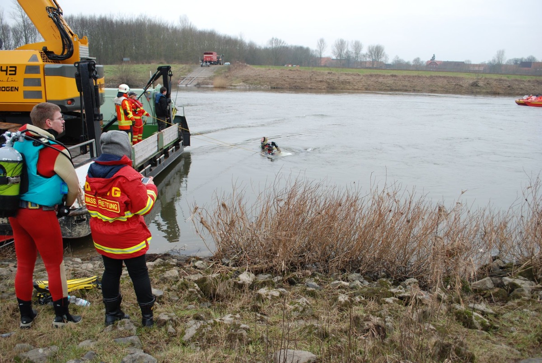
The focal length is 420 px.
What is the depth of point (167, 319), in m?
3.76
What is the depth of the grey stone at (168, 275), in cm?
507.4
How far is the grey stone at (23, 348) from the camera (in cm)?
320.7
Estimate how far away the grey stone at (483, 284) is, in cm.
533.2
